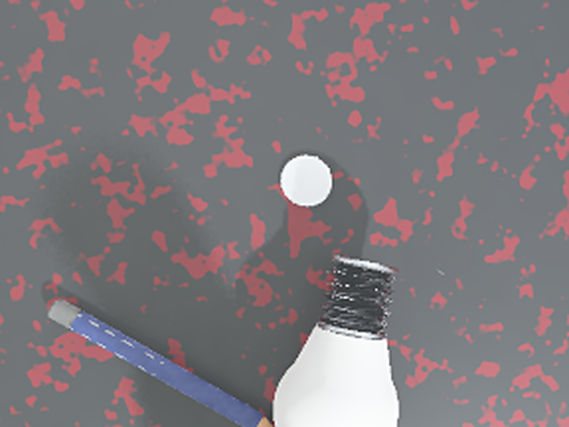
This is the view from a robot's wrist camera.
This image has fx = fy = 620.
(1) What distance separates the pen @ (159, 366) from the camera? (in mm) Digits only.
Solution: 236
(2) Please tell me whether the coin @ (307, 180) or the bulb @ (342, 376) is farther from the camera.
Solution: coin
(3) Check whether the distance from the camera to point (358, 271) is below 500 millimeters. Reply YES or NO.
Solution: YES
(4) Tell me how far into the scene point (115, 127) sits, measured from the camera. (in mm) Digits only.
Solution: 251
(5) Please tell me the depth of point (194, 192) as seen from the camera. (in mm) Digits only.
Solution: 248
